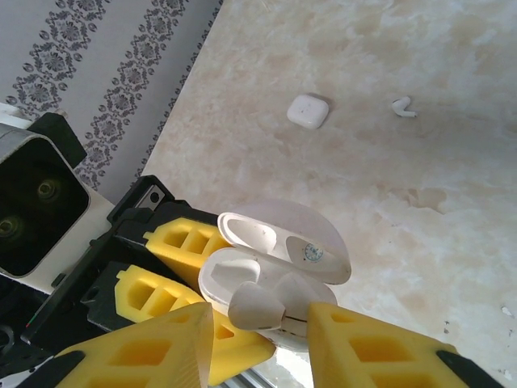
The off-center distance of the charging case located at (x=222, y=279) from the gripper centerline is 0.5 in left.
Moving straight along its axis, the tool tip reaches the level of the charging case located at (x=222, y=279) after 0.7 in.
